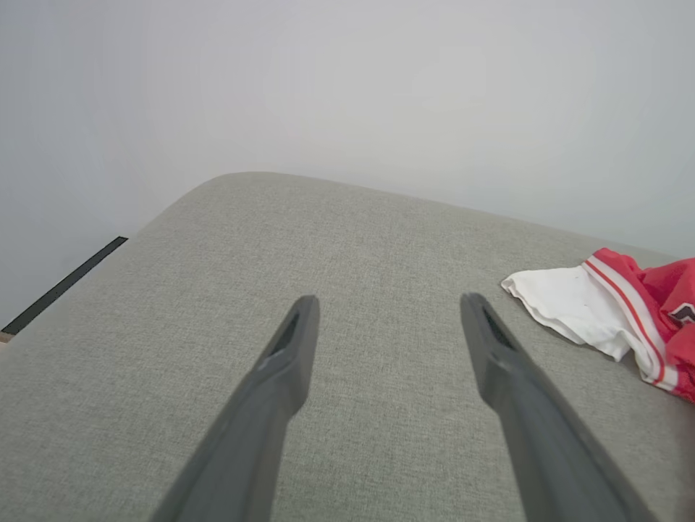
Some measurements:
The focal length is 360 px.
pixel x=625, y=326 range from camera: 282 millimetres
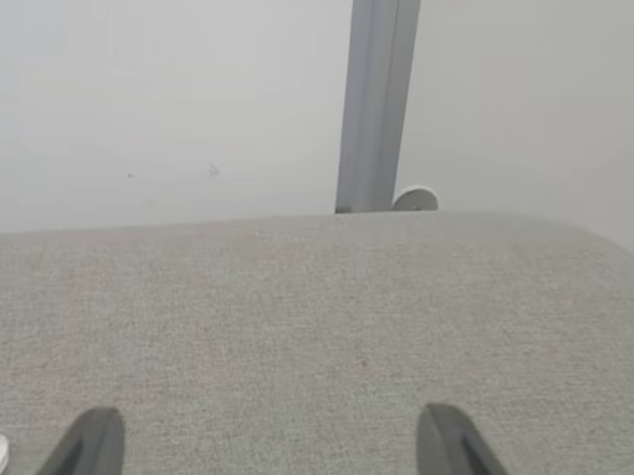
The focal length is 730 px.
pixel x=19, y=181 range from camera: 547 millimetres
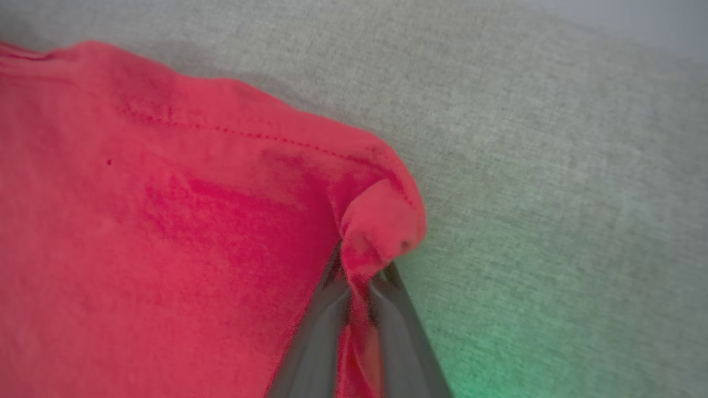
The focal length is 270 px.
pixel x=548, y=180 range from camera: 118 millimetres
